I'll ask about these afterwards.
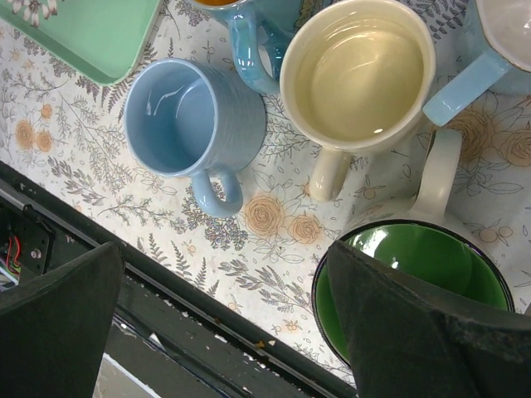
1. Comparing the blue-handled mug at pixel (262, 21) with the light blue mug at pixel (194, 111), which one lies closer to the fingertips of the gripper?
The blue-handled mug
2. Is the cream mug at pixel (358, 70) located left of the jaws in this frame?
No
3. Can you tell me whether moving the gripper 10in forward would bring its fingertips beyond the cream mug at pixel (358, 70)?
Yes
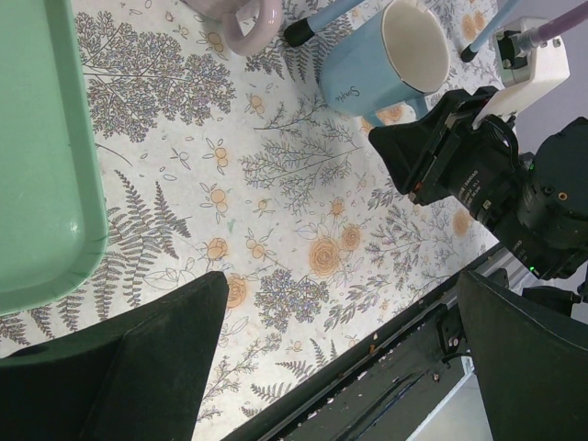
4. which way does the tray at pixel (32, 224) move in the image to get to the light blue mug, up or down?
Up
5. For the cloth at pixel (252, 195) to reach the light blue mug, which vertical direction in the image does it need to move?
Up
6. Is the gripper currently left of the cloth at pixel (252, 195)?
No
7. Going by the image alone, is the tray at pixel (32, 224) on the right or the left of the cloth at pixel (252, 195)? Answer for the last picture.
Left
